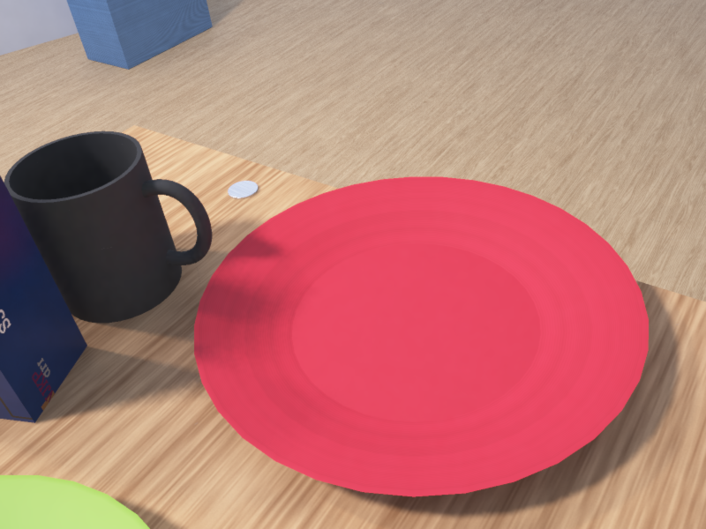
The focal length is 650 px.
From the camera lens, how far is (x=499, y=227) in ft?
1.528

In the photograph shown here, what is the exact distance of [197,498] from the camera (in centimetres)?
33.6

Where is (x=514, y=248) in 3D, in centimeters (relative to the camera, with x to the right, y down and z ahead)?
(11.1, -1.1, 45.2)

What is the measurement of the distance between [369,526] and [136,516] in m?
0.110

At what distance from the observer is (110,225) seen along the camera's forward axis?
402mm

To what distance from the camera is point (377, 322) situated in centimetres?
41.6

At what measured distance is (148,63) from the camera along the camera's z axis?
7.837ft

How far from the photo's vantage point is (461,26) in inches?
93.85

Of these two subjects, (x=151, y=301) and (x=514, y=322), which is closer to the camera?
(x=514, y=322)

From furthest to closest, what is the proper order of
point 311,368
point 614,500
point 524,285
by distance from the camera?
point 524,285
point 311,368
point 614,500

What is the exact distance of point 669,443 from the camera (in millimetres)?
336

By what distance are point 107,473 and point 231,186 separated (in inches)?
10.82

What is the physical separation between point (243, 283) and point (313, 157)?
1365 millimetres

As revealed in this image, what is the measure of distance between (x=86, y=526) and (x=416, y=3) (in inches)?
103.09

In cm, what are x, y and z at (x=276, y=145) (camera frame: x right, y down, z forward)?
(-21.4, -33.3, 183.3)

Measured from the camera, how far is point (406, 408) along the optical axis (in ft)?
1.190

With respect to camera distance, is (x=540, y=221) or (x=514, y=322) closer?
(x=514, y=322)

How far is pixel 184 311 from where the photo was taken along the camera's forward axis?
446 millimetres

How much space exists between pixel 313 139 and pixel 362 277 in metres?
1.441

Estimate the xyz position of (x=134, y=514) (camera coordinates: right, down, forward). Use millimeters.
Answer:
(-102, 117, 305)

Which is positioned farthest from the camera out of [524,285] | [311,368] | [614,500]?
[524,285]

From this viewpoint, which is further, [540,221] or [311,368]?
[540,221]

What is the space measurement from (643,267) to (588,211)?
0.690 feet
